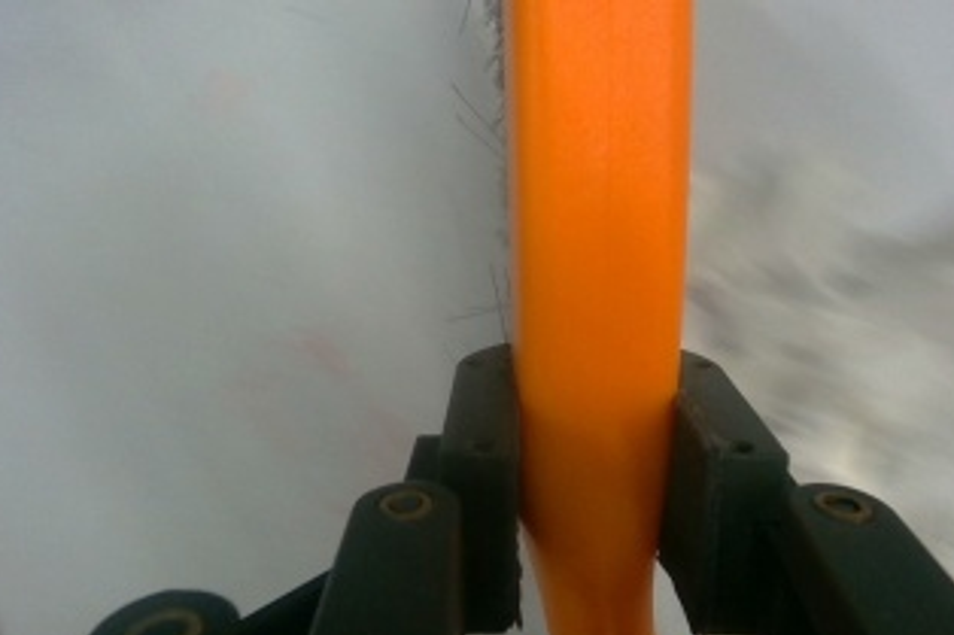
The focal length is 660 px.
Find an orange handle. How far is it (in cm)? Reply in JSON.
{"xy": [600, 53], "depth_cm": 7.8}
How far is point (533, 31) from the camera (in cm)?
7.8
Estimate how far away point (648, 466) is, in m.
0.090
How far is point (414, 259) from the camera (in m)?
0.166
